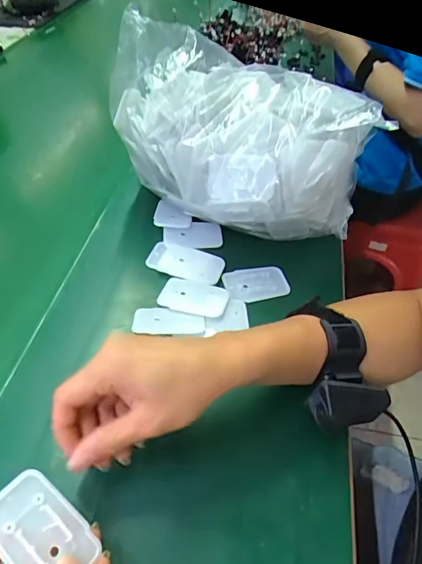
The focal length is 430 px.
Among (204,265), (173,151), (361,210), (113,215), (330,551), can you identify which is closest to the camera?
(330,551)

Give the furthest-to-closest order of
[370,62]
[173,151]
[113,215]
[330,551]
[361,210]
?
[361,210], [370,62], [113,215], [173,151], [330,551]

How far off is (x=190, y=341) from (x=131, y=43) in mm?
298

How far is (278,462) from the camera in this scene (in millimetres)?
342

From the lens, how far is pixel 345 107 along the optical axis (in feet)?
1.302

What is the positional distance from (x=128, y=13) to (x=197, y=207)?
0.201 meters

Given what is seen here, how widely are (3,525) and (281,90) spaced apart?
1.419 ft

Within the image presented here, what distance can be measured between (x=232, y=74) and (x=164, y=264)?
0.694 ft

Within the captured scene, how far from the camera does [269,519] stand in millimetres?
320

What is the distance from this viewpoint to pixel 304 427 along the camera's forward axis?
1.187ft

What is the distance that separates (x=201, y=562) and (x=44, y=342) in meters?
0.232

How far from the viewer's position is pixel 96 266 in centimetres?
47.1

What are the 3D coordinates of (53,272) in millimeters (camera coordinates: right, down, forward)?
(-380, -22, 1022)

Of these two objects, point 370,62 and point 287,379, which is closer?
point 287,379

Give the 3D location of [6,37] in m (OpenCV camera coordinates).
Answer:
(-0.432, -0.517, 0.897)

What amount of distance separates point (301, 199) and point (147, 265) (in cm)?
18.0

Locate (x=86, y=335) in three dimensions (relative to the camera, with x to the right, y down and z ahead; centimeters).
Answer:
(-12.2, 5.2, 41.7)

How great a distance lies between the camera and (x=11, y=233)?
0.939 meters

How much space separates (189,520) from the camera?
0.313m

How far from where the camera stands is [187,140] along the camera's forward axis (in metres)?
0.426

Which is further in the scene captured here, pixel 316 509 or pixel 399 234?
pixel 399 234

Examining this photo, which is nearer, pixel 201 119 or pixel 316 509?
pixel 316 509

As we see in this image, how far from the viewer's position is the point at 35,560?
23.7cm
